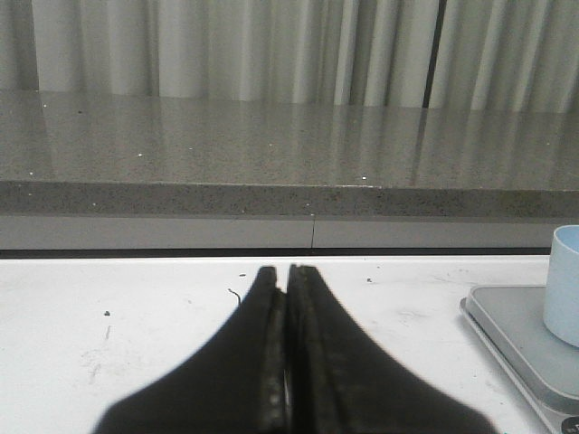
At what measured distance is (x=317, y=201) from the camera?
1.758ft

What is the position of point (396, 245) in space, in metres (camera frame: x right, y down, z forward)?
(0.139, 0.063, 0.580)

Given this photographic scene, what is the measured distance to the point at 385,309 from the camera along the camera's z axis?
46.3 centimetres

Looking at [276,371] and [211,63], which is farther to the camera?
[211,63]

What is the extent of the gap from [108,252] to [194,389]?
20.53 inches

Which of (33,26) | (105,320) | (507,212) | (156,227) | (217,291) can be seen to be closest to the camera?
(105,320)

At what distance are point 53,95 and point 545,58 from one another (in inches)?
49.15

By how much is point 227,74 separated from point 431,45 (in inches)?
20.65

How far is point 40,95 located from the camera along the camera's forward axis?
101.4 centimetres

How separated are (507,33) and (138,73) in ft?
3.073

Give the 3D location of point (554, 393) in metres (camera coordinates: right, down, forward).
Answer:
(0.186, 0.139, 0.315)

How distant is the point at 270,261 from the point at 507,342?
0.271 metres

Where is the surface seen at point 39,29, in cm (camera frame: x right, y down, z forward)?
(-56.2, -37.5, 100.2)

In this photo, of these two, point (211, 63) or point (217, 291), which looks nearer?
point (217, 291)

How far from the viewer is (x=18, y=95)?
100.0 centimetres

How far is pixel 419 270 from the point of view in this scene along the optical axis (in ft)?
1.787

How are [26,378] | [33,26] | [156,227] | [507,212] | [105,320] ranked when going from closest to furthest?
[26,378] → [105,320] → [156,227] → [507,212] → [33,26]

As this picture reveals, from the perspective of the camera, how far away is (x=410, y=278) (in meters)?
0.525

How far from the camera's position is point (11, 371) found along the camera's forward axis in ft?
1.162

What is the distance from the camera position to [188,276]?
50.2 cm

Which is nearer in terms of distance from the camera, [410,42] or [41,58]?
[41,58]

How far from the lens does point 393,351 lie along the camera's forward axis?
403mm

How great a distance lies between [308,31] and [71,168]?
0.718 meters
